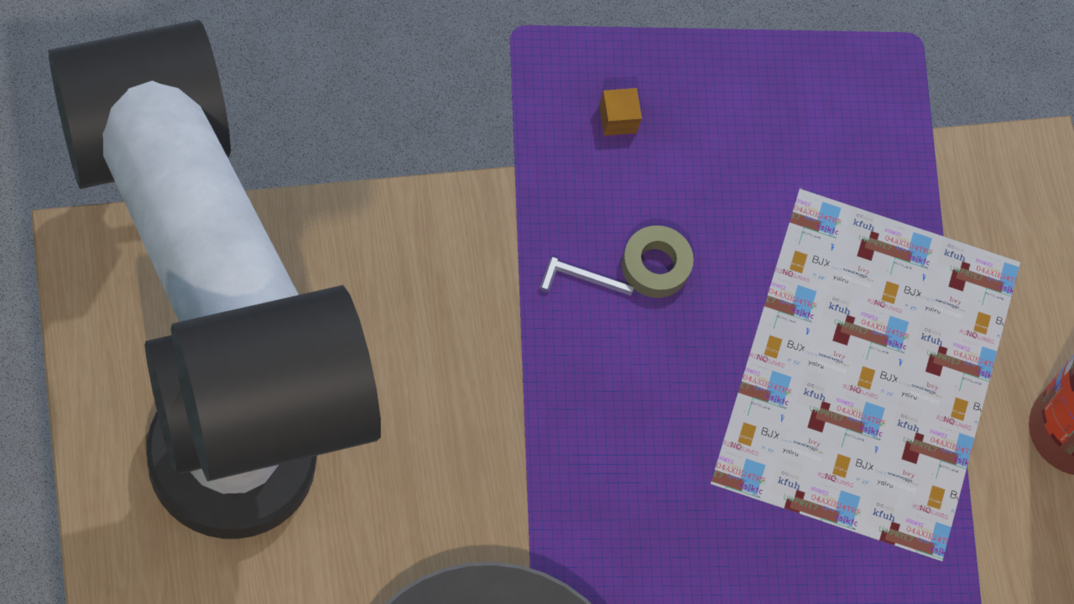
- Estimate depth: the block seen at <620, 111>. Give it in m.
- 2.39 metres
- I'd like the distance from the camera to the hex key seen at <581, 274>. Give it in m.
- 2.35 metres
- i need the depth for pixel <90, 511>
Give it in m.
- 2.23 metres
